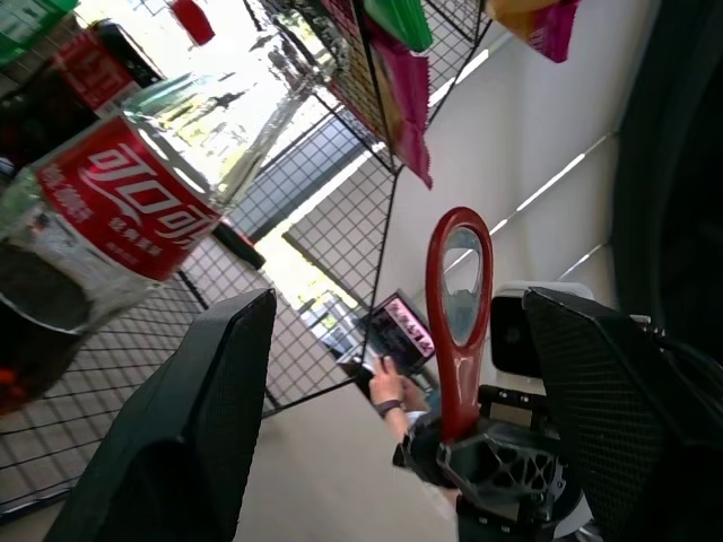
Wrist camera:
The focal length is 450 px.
Guess the length of the red bottle opener seen at (x=460, y=313). Use inches.
=> 2.9 inches
